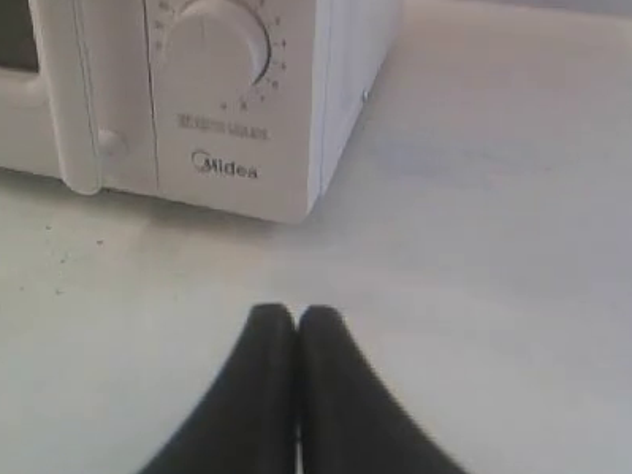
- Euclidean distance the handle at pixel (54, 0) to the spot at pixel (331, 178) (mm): 181
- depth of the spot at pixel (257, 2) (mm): 322
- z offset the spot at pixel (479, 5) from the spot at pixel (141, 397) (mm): 387
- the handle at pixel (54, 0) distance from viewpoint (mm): 329
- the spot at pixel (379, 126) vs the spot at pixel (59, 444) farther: spot at pixel (379, 126)
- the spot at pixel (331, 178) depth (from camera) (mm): 442
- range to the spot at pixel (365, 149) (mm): 495
